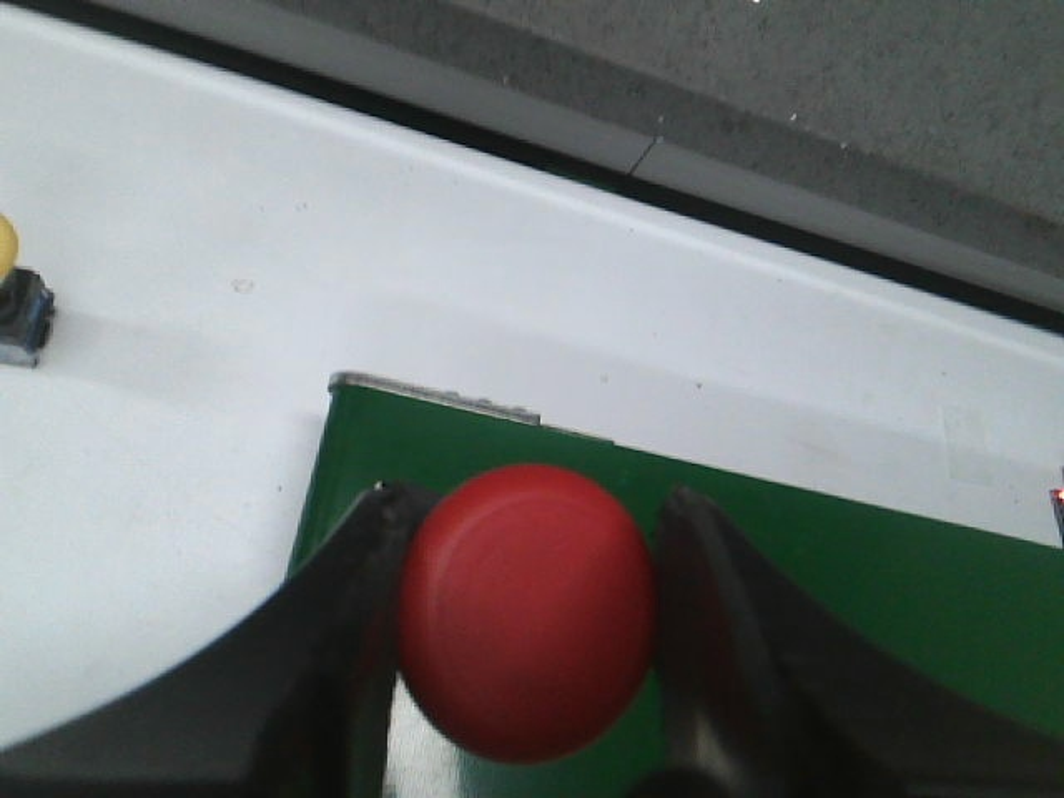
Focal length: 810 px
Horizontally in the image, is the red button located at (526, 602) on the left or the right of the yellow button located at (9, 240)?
Right.
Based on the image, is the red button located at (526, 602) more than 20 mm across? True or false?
True.
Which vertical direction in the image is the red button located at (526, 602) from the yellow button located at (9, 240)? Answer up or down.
Down.
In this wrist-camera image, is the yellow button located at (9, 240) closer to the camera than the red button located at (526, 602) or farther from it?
Farther.
